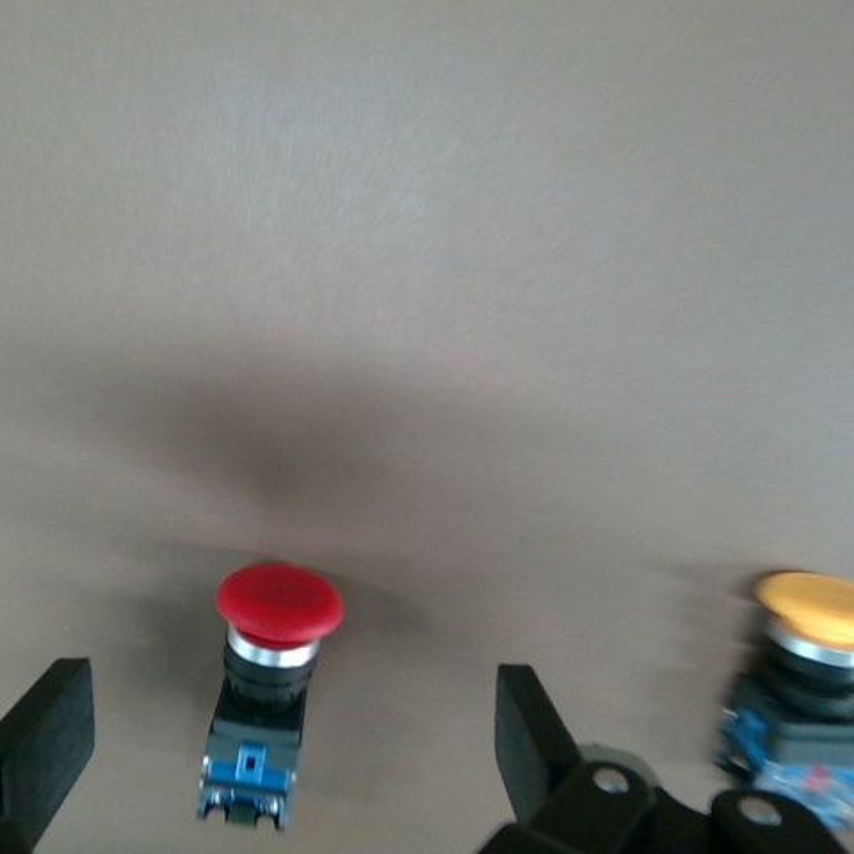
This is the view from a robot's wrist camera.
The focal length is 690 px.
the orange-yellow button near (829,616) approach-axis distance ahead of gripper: 2in.
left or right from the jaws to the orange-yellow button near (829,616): Right.
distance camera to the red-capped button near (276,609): 8in.
